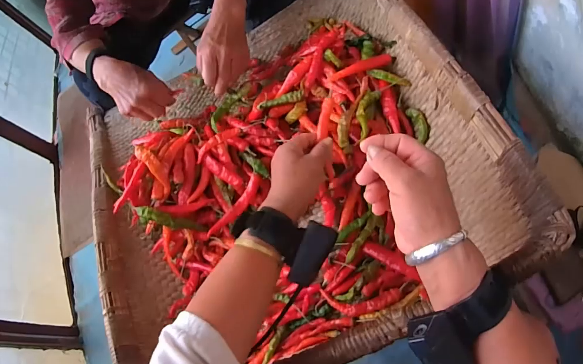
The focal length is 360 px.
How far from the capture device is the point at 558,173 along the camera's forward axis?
0.528m

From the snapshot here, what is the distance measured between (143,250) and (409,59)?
0.495 meters

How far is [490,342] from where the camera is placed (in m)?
0.228

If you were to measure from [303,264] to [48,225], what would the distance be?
1.144 metres

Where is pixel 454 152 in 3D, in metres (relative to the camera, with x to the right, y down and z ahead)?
(0.206, -0.038, 0.426)

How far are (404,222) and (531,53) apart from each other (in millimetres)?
519

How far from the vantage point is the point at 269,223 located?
1.211ft

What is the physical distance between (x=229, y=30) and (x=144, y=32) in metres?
0.416

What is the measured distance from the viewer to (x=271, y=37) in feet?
2.072

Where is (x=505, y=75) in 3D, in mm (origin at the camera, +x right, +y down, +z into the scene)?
(436, -221, 627)

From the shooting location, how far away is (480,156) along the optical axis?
15.28 inches

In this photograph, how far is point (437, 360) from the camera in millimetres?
222

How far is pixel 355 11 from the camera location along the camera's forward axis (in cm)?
57.0

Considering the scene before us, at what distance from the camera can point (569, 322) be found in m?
0.449

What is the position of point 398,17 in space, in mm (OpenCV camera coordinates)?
(157, -243, 479)

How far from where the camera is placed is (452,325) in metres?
0.232
